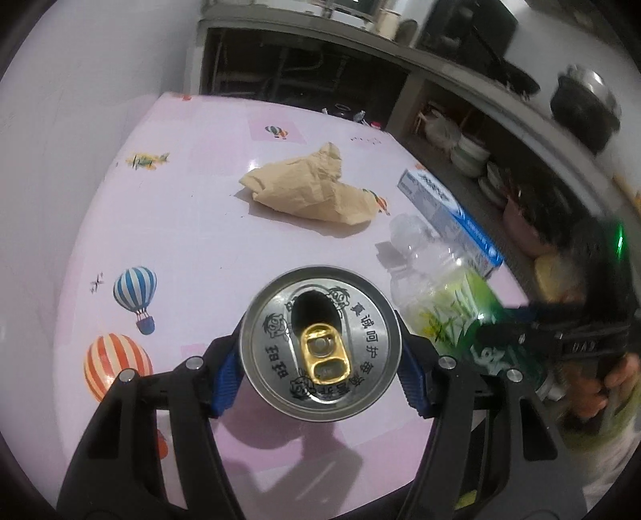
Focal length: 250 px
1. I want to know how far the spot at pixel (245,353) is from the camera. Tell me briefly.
Looking through the camera, the spot at pixel (245,353) is about 3 inches away.
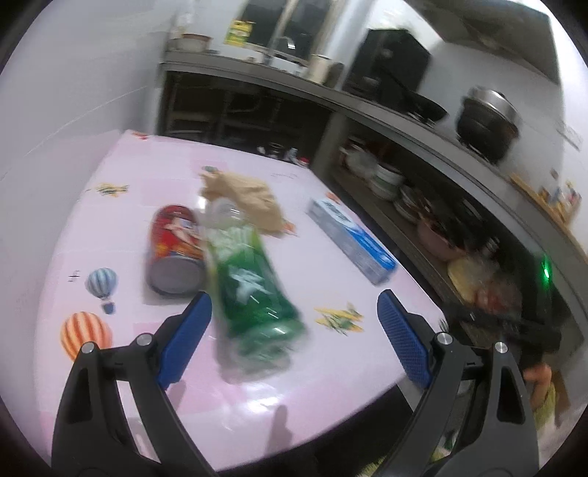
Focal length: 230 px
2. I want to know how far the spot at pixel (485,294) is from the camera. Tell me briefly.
Looking through the camera, the spot at pixel (485,294) is about 21 inches away.
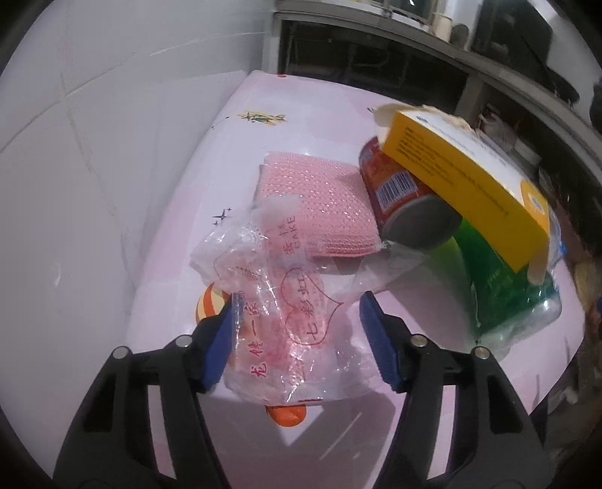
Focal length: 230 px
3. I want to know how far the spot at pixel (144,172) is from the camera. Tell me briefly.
Looking through the camera, the spot at pixel (144,172) is about 7 inches away.
